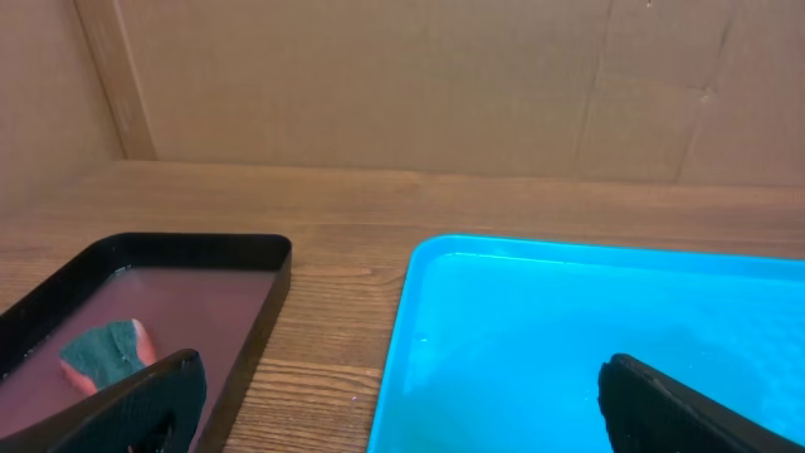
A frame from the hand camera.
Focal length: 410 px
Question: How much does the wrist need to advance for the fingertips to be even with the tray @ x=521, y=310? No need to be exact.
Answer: About 21 cm.

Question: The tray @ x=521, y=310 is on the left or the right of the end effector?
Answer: Right.

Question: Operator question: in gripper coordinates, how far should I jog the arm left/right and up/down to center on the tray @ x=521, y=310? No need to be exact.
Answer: 10 cm to the right, then 14 cm down.

